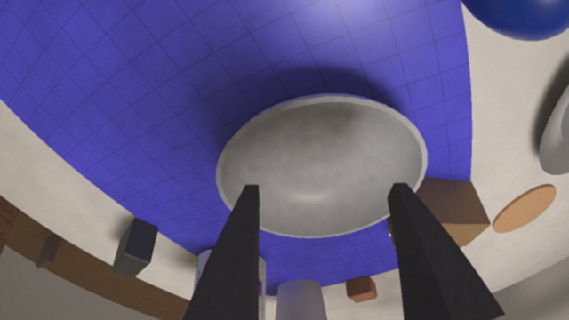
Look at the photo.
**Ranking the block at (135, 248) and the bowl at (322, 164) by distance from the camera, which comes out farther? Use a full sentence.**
Between the block at (135, 248) and the bowl at (322, 164), the object deeper in the scene is the block.

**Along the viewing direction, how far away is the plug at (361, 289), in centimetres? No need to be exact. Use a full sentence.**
Along the camera's viewing axis, the plug at (361, 289) is 34 centimetres out.

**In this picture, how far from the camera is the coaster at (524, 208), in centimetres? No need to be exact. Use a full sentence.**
The camera is separated from the coaster at (524, 208) by 25 centimetres.

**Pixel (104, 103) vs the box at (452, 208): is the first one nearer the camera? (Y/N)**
Y

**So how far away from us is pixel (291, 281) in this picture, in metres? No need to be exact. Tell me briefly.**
Pixel (291, 281) is at a depth of 0.35 metres.

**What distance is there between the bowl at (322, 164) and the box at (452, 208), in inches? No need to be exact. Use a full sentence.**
The vector from the bowl at (322, 164) to the box at (452, 208) has a length of 4 inches.

